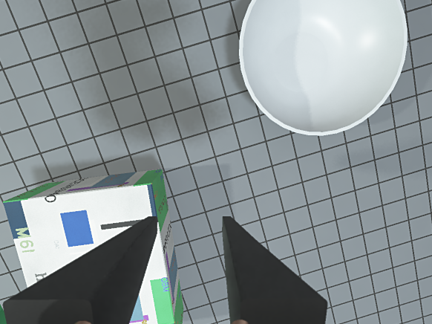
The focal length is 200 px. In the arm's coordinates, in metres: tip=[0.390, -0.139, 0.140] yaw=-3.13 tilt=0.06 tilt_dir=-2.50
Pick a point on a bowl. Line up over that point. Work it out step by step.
Bowl: at (323, 43)
Spot straight below the gripper: (194, 172)
Offset right in the picture ≈ 0.133 m
Offset up in the picture ≈ 0.133 m
Picture right, in the arm's axes = (cos(yaw), sin(yaw)) = (cos(-3.13), sin(-3.13)) = (-1.000, -0.012)
Picture up, in the arm's axes = (-sin(yaw), cos(yaw)) = (0.012, -1.000)
Move = offset right · picture right + offset up · picture up = 0.133 · (-1.000, -0.012) + 0.133 · (0.012, -1.000) = (-0.131, -0.135) m
Target = tip + move = (0.390, -0.139) + (-0.131, -0.135) = (0.259, -0.274) m
Length of the move = √((-0.131)² + (-0.135)²) = 0.188 m
Lined up before the move (within 0.02 m)? 0.188 ≥ 0.02, so no
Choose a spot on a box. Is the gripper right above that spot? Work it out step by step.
Box: at (92, 219)
Spot straight below the gripper: (194, 172)
Offset right in the picture ≈ -0.085 m
Offset up in the picture ≈ -0.026 m
Picture right, in the arm's axes = (cos(yaw), sin(yaw)) = (cos(-3.13), sin(-3.13)) = (-1.000, -0.012)
Picture up, in the arm's axes = (-sin(yaw), cos(yaw)) = (0.012, -1.000)
Move = offset right · picture right + offset up · picture up = -0.085 · (-1.000, -0.012) + (-0.026) · (0.012, -1.000) = (0.085, 0.027) m
Target = tip + move = (0.390, -0.139) + (0.085, 0.027) = (0.475, -0.112) m
Length of the move = √(0.085² + 0.027²) = 0.089 m
Lined up (within 0.02 m)? 0.089 ≥ 0.02, so no
